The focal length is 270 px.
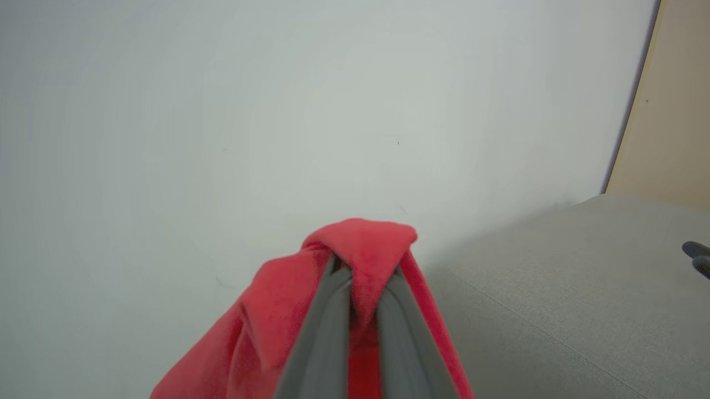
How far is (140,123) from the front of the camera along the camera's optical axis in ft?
1.23

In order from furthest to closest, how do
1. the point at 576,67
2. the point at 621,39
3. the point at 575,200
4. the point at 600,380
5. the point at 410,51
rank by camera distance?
the point at 575,200, the point at 621,39, the point at 576,67, the point at 410,51, the point at 600,380

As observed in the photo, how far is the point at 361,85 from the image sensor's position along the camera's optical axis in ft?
1.74

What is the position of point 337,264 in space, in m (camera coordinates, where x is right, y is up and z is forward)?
(-0.006, -0.017, 0.088)

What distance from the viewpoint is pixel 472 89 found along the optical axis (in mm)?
684

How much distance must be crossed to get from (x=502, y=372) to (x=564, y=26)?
975 millimetres

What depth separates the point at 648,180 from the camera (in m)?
1.10

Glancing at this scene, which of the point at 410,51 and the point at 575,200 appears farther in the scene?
the point at 575,200

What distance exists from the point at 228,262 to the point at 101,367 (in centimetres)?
27.3

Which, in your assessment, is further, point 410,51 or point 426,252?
point 426,252

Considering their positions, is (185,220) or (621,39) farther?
(621,39)

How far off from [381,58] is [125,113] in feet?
1.45

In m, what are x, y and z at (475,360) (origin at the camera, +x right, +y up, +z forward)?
(0.245, -0.308, 0.546)

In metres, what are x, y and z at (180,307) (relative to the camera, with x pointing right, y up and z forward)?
(-0.317, -0.176, 0.482)

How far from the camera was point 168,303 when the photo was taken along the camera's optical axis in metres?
0.47

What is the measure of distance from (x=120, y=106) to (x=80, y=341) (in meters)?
0.38

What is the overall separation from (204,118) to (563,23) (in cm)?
102.1

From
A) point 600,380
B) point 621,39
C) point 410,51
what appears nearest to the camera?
point 600,380

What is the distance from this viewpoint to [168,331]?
19.03 inches

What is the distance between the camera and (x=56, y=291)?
0.38 metres

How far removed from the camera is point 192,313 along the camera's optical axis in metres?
0.50

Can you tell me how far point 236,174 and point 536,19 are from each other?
873 mm

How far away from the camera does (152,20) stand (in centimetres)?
34.5
